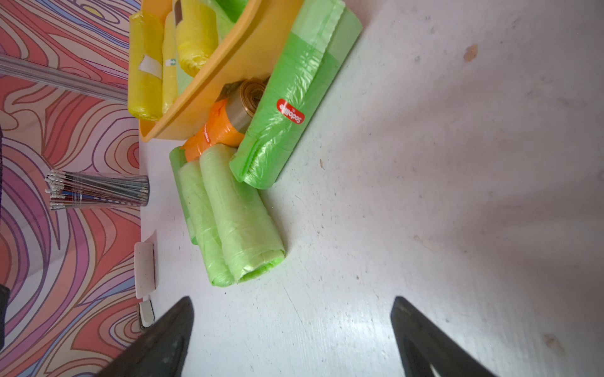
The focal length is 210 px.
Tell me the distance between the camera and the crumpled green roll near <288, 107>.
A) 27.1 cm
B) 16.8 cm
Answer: B
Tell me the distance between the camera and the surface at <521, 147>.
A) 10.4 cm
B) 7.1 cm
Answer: A
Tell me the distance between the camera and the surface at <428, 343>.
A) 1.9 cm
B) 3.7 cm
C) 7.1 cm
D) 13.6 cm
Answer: C
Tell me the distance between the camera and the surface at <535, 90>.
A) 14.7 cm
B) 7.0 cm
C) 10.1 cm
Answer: C
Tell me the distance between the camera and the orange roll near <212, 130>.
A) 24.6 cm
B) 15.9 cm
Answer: A
